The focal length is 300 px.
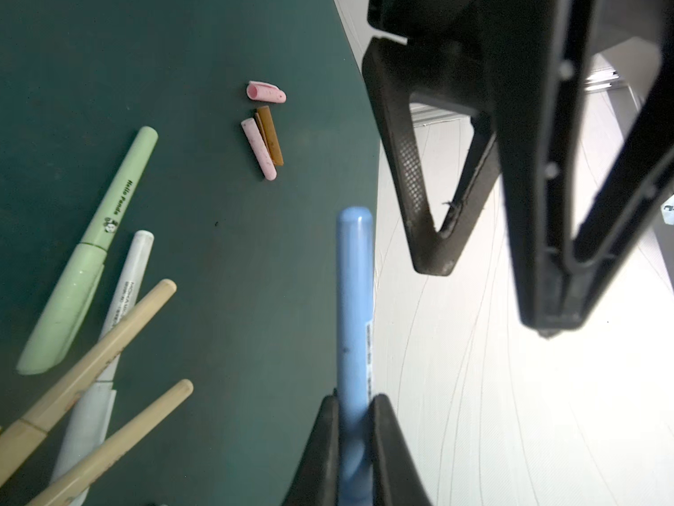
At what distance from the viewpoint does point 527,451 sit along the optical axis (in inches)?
19.46

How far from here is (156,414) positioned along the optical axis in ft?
0.58

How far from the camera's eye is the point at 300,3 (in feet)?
1.35

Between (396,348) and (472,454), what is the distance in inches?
8.16

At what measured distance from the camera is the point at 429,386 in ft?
1.91

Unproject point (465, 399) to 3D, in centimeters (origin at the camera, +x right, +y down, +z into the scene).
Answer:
(23.9, 25.2, 55.1)

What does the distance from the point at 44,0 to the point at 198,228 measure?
13.7 cm

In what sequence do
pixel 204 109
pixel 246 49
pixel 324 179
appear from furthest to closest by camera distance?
1. pixel 324 179
2. pixel 246 49
3. pixel 204 109

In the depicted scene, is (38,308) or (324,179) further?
(324,179)

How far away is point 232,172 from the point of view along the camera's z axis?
0.910 feet

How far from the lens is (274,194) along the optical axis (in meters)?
0.34

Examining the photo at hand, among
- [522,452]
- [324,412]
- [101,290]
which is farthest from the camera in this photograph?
[522,452]

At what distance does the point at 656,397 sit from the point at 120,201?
0.73m

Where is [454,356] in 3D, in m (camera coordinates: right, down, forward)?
(0.232, 0.187, 0.581)

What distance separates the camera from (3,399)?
0.14m

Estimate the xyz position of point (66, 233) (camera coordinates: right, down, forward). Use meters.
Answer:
(-0.138, -0.010, 0.164)

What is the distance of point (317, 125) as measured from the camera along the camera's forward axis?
1.472 ft

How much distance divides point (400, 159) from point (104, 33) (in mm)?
200

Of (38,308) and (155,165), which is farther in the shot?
(155,165)

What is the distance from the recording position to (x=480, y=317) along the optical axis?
1.921 ft

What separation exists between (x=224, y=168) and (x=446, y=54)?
0.704 ft

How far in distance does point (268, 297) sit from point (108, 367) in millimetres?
159

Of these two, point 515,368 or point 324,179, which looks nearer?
point 324,179
